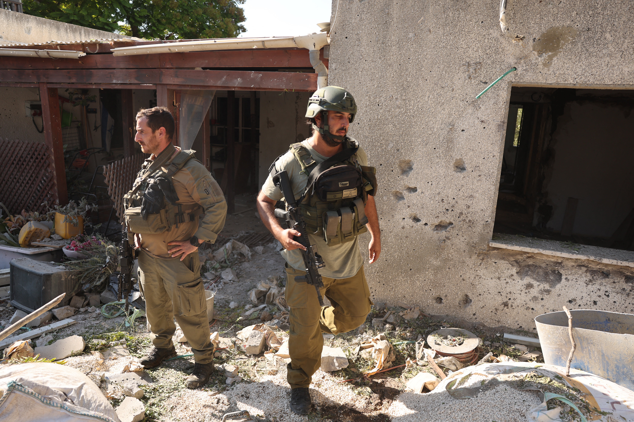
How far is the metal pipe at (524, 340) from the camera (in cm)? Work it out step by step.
Edge pixels: (503, 336), (540, 343)
Real span ≈ 27.9 cm
Span in the image = √((540 - 503)² + (343 - 336)²) = 38 px
Focal length ≈ 410 px
Distance = focal length × real span / span in the image = 410 × 27.9 / 38 = 301.0 cm
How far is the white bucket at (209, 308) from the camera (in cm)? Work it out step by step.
Edge pixels: (206, 289), (209, 322)
Real span ≈ 28.5 cm
Span in the image = √((209 - 206)² + (322 - 289)²) = 33 px
Distance = focal length × real span / span in the image = 410 × 28.5 / 33 = 354.1 cm
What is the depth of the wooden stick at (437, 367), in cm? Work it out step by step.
Edge pixels: (426, 355), (444, 378)
Real span ≈ 19.9 cm
Span in the image = √((444 - 426)² + (378 - 355)²) = 29 px
Distance = focal length × real span / span in the image = 410 × 19.9 / 29 = 281.3 cm
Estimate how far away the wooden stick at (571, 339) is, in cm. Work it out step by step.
Edge pixels: (565, 306), (568, 375)
Real span ≈ 33.2 cm
Span in the image = √((568 - 565)² + (375 - 306)²) = 69 px
Distance = focal length × real span / span in the image = 410 × 33.2 / 69 = 197.3 cm
